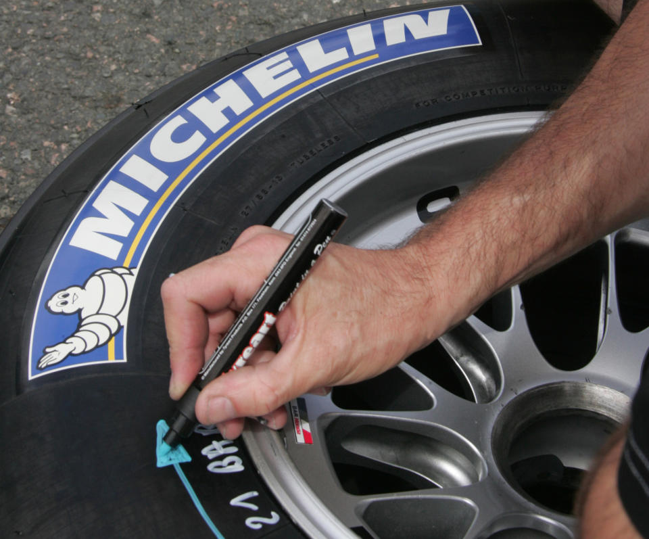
- How wide must the gripper open to fit around the marker pen (cm)?
= 1.4
- Work out how long the marker pen is. Give it in cm.
= 13.0
